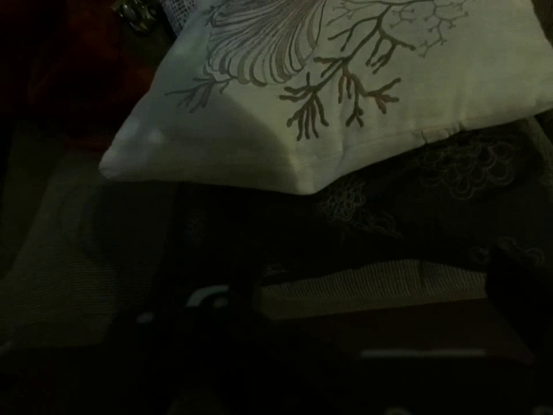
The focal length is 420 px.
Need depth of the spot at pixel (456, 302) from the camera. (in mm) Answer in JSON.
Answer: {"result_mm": 679}
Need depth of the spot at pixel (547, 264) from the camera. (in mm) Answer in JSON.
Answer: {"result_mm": 319}
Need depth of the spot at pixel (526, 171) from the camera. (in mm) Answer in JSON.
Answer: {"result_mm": 337}
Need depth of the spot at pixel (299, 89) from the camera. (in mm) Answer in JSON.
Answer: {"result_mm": 363}
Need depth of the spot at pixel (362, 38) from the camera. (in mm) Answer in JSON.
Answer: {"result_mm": 354}
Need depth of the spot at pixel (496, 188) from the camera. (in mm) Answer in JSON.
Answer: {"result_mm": 338}
